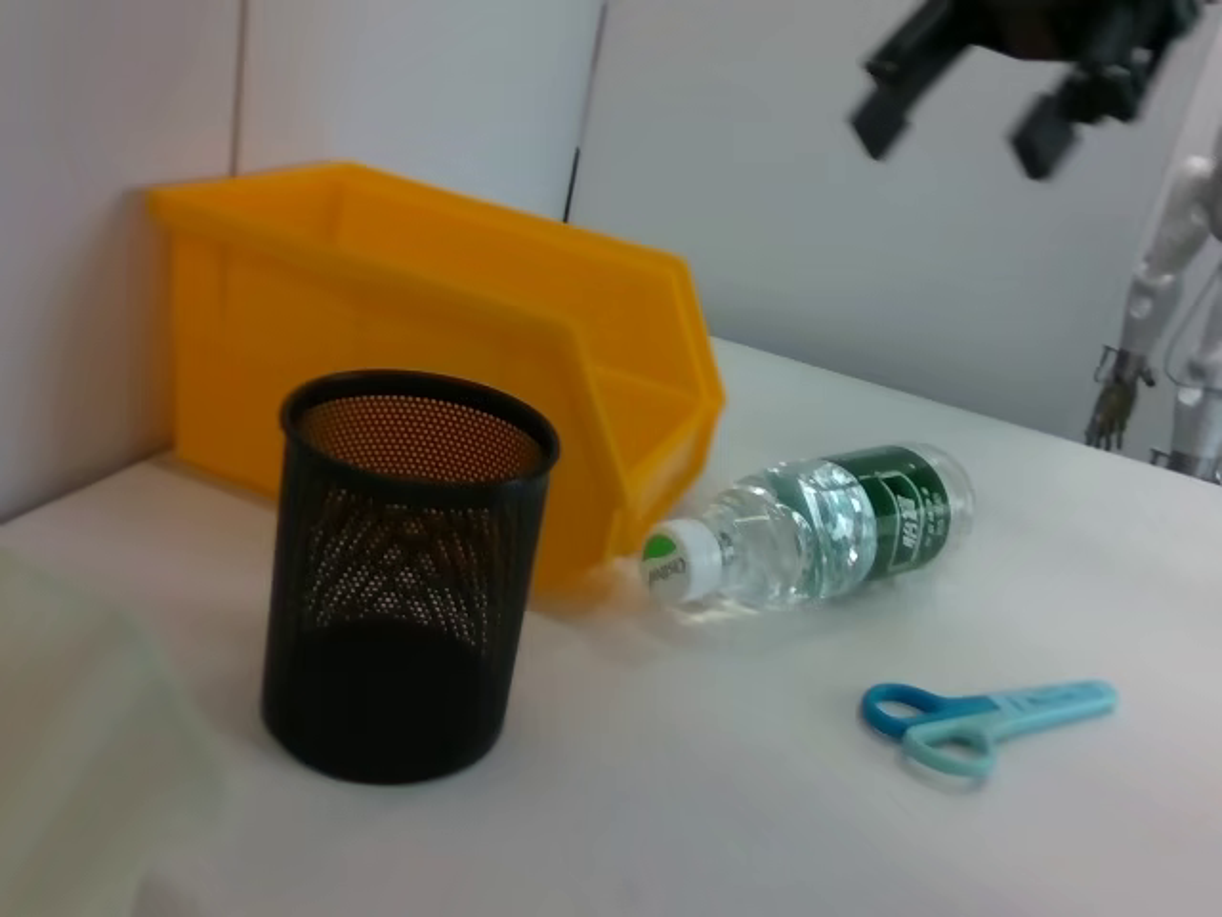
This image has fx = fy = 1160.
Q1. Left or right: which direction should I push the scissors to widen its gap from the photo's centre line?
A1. right

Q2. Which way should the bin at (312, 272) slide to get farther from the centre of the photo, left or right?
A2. left

